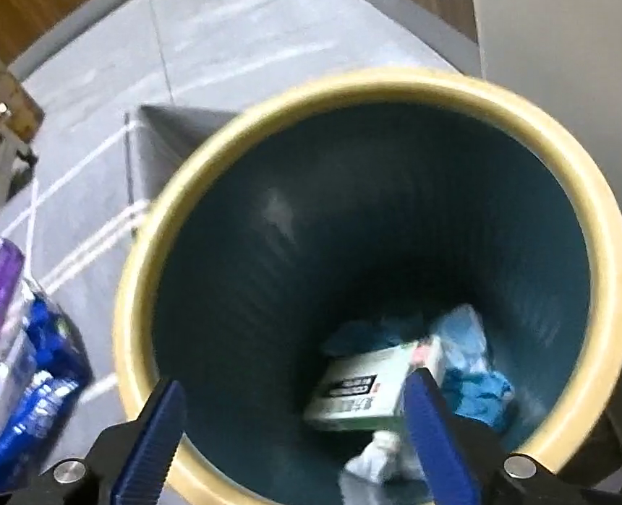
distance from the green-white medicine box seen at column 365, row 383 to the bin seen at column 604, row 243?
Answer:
~0.239 m
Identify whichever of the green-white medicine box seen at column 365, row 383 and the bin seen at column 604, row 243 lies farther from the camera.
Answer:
The green-white medicine box
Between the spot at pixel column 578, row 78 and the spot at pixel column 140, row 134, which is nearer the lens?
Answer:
The spot at pixel column 578, row 78
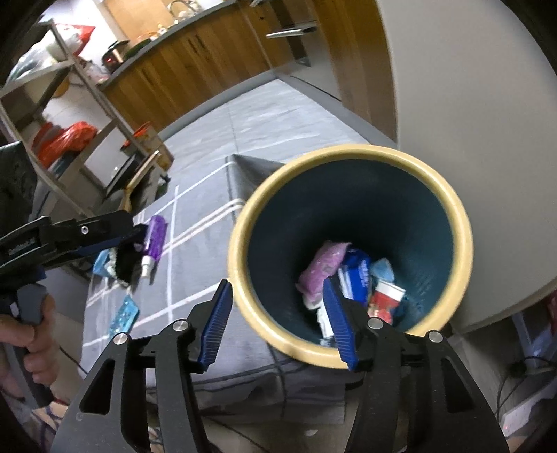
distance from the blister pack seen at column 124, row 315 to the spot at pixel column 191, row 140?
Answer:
~1.245 m
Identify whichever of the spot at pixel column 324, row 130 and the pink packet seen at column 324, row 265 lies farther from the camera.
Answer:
The spot at pixel column 324, row 130
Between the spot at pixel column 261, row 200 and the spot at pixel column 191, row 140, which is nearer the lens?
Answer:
The spot at pixel column 261, row 200
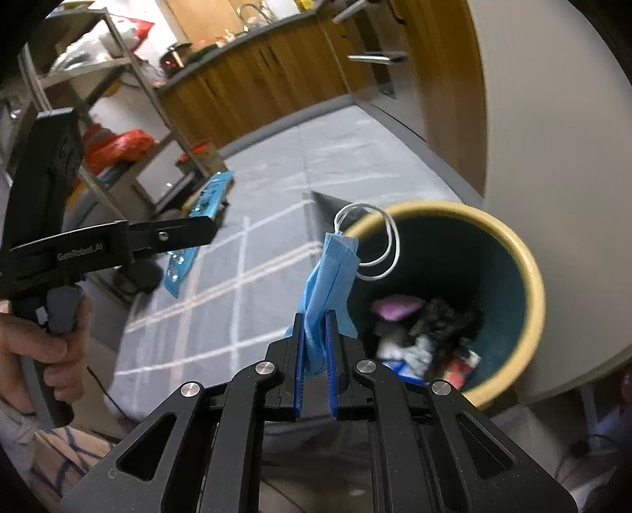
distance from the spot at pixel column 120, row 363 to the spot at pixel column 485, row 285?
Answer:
~0.716 m
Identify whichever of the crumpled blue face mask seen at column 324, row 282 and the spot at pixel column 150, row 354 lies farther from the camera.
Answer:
The spot at pixel column 150, row 354
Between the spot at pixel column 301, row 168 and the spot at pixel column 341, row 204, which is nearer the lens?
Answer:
The spot at pixel column 341, row 204
